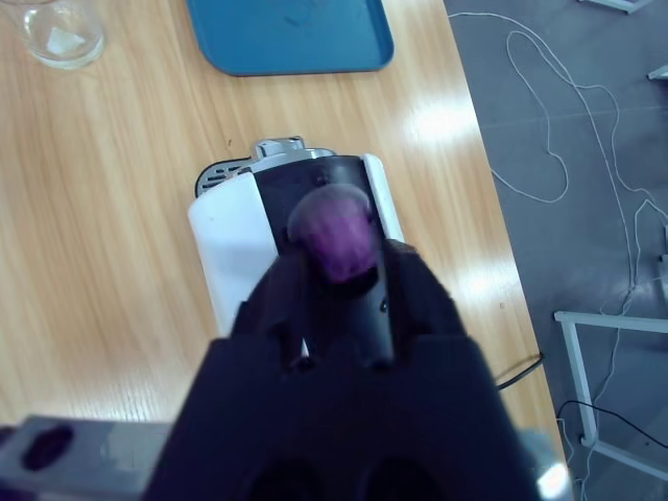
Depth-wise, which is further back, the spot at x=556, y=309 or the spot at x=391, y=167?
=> In this photo, of the spot at x=556, y=309 and the spot at x=391, y=167, the more distant one is the spot at x=556, y=309.
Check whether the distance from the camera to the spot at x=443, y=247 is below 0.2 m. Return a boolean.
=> false
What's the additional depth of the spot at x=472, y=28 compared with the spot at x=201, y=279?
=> The camera's distance to the spot at x=472, y=28 is greater than its distance to the spot at x=201, y=279 by 1.273 m.
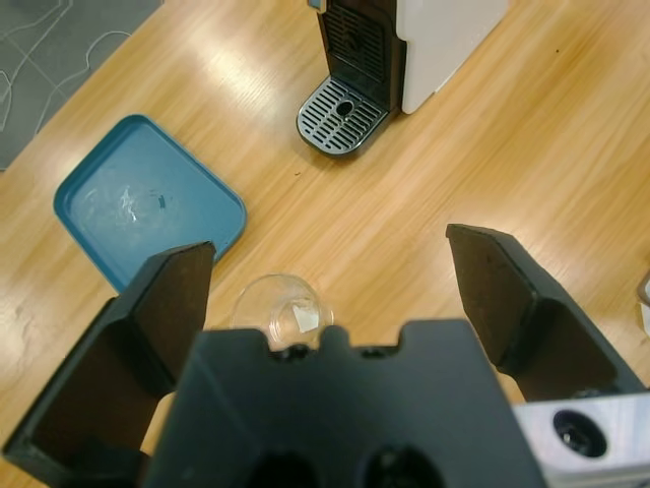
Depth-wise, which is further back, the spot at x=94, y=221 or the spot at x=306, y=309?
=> In this photo, of the spot at x=94, y=221 and the spot at x=306, y=309, the more distant one is the spot at x=94, y=221.
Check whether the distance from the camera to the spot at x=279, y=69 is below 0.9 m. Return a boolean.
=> true
